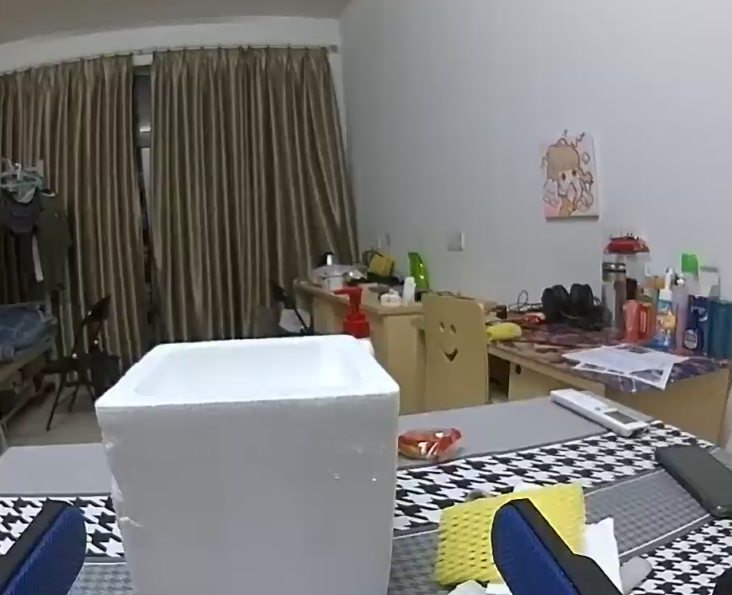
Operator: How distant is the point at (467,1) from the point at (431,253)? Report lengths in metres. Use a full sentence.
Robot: The point at (431,253) and the point at (467,1) sit about 1.45 m from each other.
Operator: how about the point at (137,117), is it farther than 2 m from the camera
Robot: Yes
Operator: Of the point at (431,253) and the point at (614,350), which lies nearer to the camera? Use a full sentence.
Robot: Out of the point at (431,253) and the point at (614,350), closest to the camera is the point at (614,350).
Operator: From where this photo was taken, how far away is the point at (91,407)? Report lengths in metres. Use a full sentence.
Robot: The picture puts the point at (91,407) at a depth of 2.93 m.
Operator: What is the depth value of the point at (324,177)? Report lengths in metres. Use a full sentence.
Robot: The distance between the lens and the point at (324,177) is 4.05 m.
